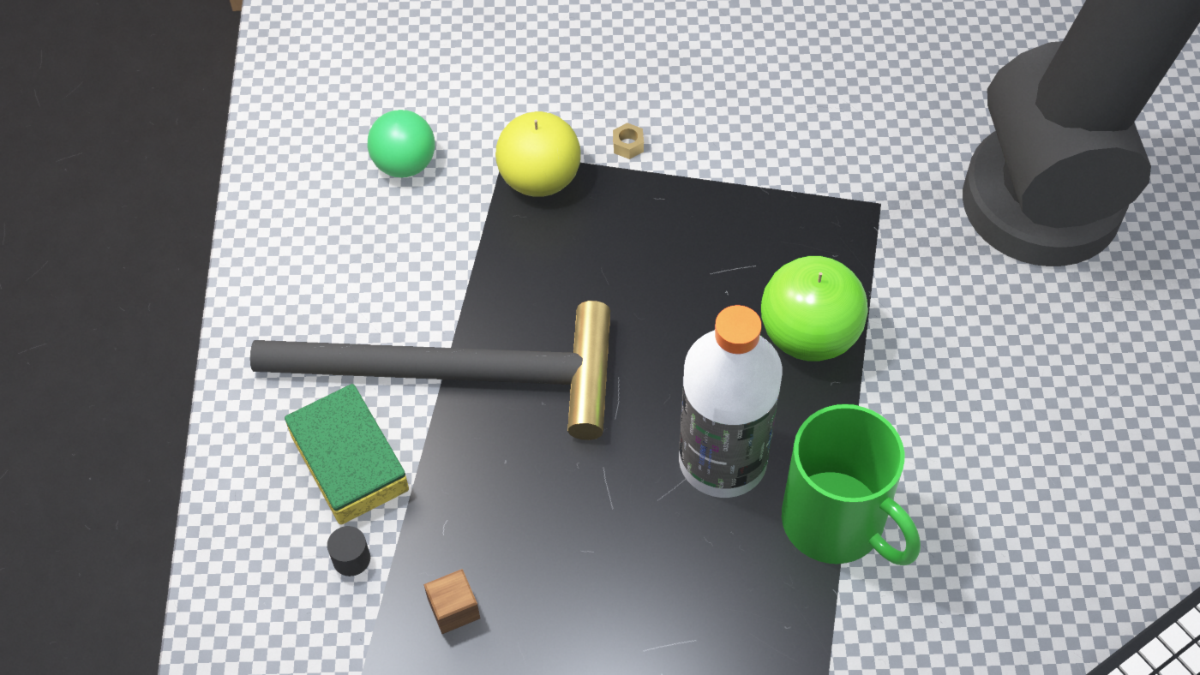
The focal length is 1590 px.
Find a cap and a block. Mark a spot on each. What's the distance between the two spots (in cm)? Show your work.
Cap: pixel (349, 551), depth ≈ 114.2 cm
Block: pixel (452, 601), depth ≈ 111.7 cm
Offset in the image plane ≈ 8.2 cm
Depth offset = 114.2 - 111.7 = 2.5 cm
Straight-line distance = √(offset in the image plane² + depth offset²) = √(8.2² + 2.5²) = 8.6 cm
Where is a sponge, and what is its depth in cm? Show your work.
Position in the image: (346, 453)
Edge pixels: (318, 400), (376, 506)
Apparent size = √((376 - 318)² + (506 - 400)²) = 121 px
Real size ≈ 9.4 cm
Depth = focal length × real size / apparent size = 1590 × 9.4 / 121 = 123.5 cm
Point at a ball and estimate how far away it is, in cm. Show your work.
Position in the image: (400, 143)
Edge pixels: (367, 143), (435, 143)
Apparent size = 435 - 367 = 68 px
Real size ≈ 5.6 cm
Depth = focal length × real size / apparent size = 1590 × 5.6 / 68 = 130.9 cm
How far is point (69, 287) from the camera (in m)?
2.25
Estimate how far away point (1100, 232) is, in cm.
127.4
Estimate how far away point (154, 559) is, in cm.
202.1
